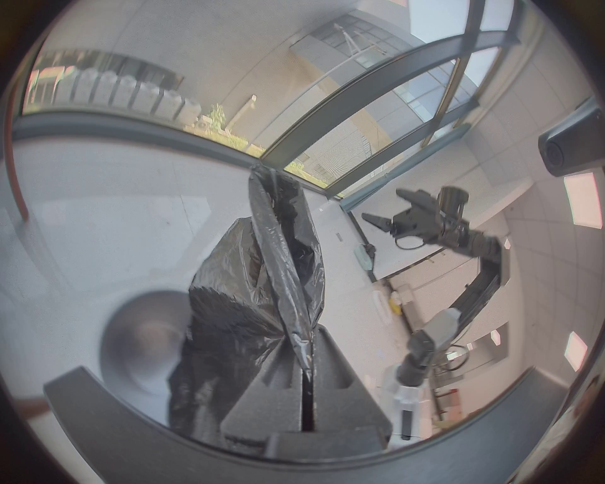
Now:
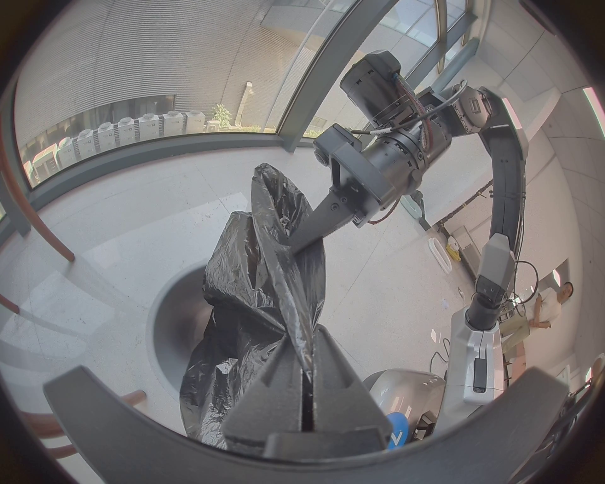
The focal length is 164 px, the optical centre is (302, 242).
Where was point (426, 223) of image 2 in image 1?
[374, 276]
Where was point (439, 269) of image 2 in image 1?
[379, 320]
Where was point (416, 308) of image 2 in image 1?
[351, 355]
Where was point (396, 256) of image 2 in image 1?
[340, 303]
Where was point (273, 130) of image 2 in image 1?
[259, 152]
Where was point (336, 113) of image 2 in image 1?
[320, 154]
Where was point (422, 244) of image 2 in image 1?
[366, 295]
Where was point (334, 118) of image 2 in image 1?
[316, 157]
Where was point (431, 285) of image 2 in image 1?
[368, 334]
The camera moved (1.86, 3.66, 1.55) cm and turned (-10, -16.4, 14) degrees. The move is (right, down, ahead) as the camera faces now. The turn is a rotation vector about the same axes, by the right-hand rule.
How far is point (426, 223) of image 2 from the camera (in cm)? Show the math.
Same point in image 1: (374, 276)
Lens distortion: too large to triangulate
Estimated depth ≈ 181.2 cm
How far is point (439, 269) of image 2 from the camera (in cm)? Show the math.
Same point in image 1: (379, 320)
Lens distortion: too large to triangulate
Estimated depth ≈ 141.5 cm
